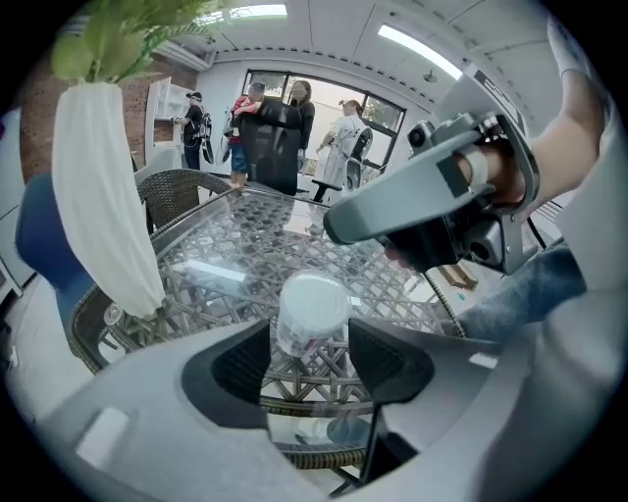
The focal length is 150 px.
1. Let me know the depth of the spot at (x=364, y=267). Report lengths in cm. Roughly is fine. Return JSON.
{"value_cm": 32}
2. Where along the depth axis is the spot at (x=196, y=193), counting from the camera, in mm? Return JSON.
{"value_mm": 642}
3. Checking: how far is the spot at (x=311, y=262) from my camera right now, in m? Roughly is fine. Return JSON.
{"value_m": 0.29}
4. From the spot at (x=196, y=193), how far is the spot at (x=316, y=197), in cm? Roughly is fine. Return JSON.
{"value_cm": 84}
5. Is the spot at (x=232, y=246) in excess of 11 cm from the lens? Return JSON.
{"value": true}
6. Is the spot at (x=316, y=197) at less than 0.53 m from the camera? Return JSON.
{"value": false}
